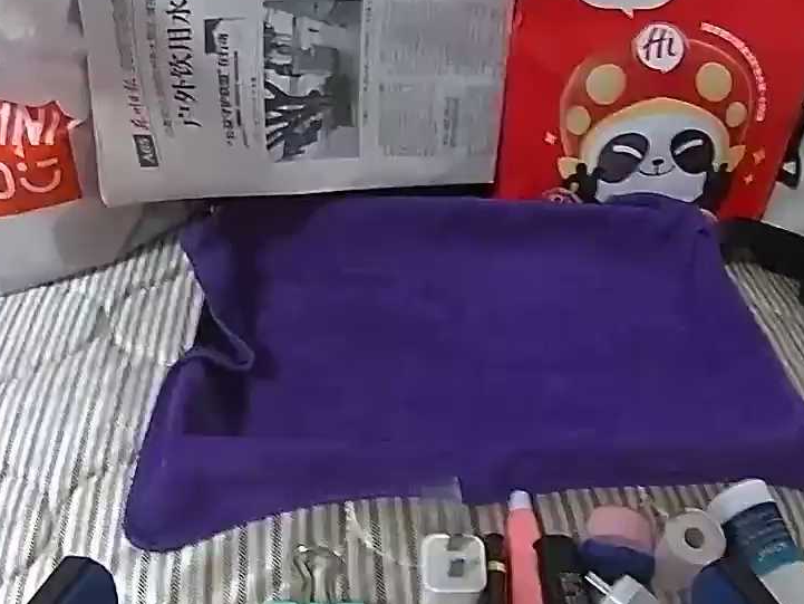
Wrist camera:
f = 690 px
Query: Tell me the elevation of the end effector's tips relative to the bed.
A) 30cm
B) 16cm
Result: B)
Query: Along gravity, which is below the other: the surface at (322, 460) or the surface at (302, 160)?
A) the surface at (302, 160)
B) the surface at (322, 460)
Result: B)
